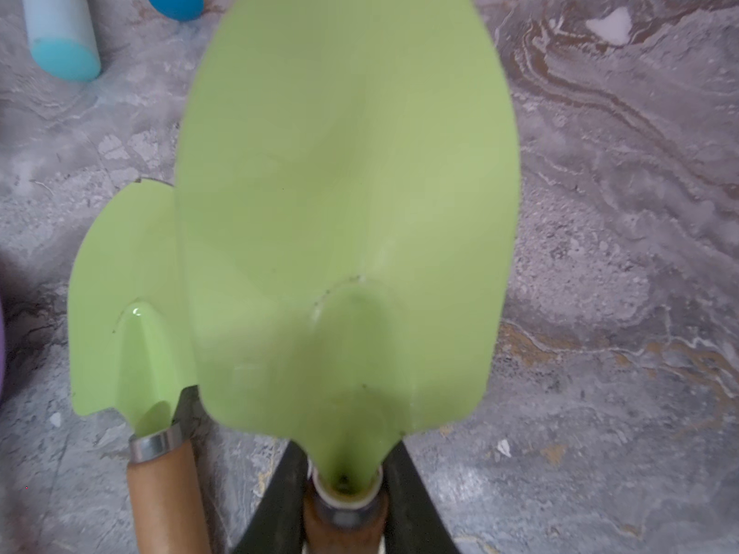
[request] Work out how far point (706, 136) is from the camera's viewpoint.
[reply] approx. 157 mm
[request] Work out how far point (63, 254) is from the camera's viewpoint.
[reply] approx. 142 mm
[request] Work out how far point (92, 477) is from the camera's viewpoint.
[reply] approx. 133 mm
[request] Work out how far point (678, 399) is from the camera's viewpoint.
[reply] approx. 144 mm
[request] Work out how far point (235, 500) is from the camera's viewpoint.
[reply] approx. 135 mm
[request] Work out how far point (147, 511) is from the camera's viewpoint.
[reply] approx. 113 mm
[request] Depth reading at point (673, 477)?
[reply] approx. 141 mm
